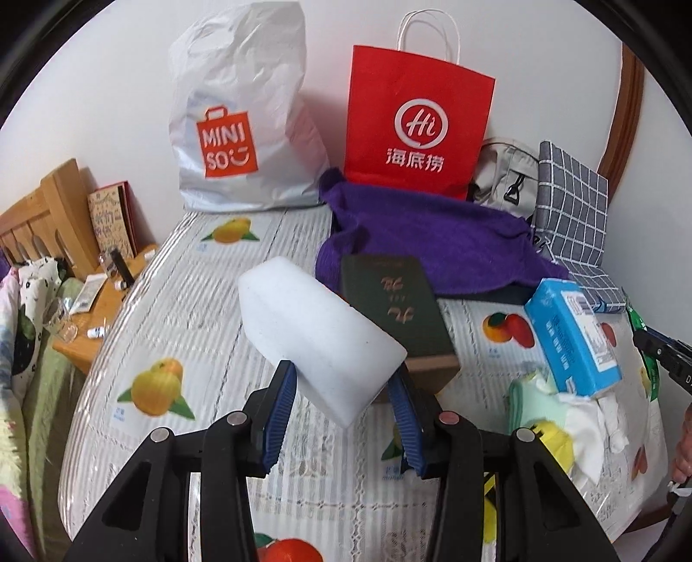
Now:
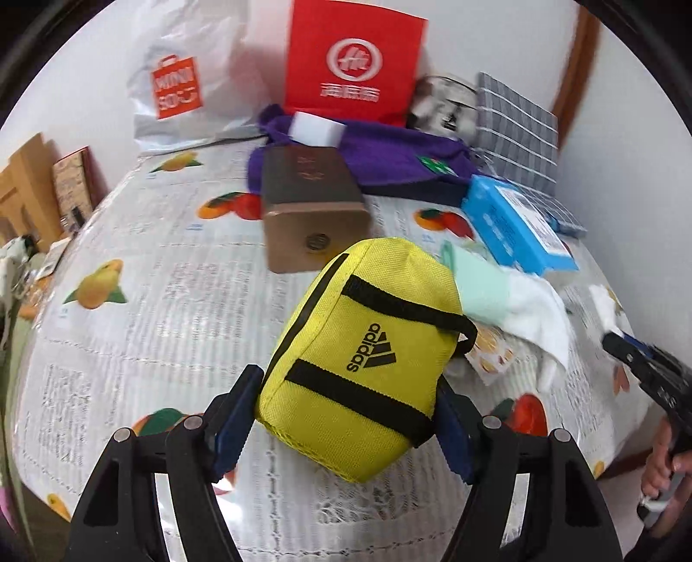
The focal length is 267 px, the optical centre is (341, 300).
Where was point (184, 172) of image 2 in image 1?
[240, 248]
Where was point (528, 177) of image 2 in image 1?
[581, 251]
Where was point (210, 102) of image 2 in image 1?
[266, 167]
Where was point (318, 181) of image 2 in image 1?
[408, 322]
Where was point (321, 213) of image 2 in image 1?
[415, 371]
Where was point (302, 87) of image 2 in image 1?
[365, 152]
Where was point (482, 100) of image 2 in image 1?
[546, 174]
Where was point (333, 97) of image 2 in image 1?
[397, 165]
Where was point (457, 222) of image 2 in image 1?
[520, 327]
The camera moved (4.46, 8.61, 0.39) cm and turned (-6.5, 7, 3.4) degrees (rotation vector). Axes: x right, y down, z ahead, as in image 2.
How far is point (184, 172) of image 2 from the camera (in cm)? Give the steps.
Same point in image 1: (240, 248)
Lens distortion: too large to triangulate
Depth by eye ≈ 29.7 cm
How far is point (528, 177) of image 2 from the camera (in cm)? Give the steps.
Same point in image 1: (581, 251)
Lens distortion: too large to triangulate
Depth by eye ≈ 41.9 cm
